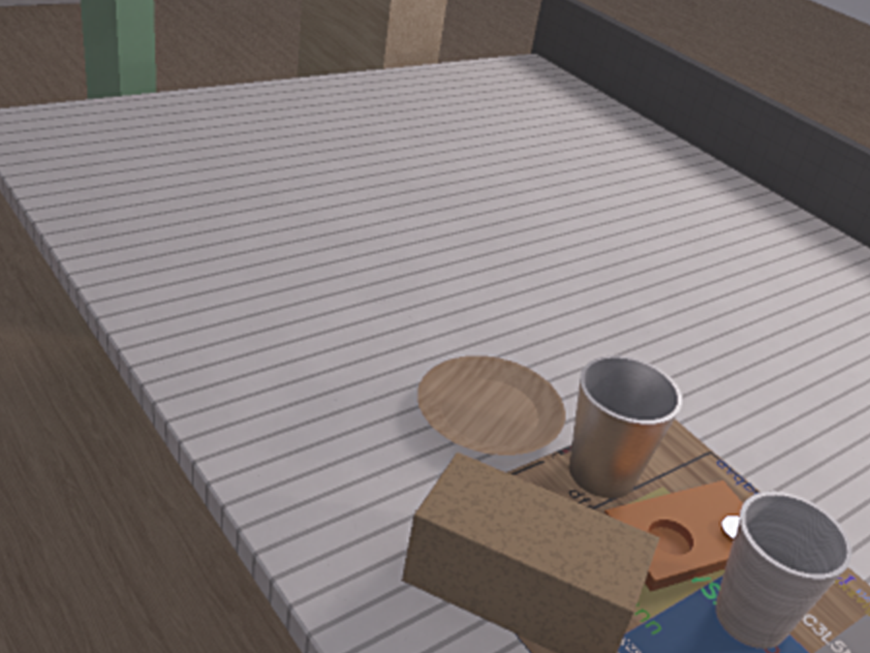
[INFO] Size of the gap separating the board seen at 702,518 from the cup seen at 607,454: 16 mm
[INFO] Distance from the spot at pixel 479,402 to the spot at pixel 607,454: 150 mm
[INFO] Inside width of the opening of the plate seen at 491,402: 133 mm
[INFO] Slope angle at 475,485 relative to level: 0 degrees
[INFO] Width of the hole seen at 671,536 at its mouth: 37 mm
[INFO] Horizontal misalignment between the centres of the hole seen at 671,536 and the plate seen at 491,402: 198 mm
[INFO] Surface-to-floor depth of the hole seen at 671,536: 10 mm
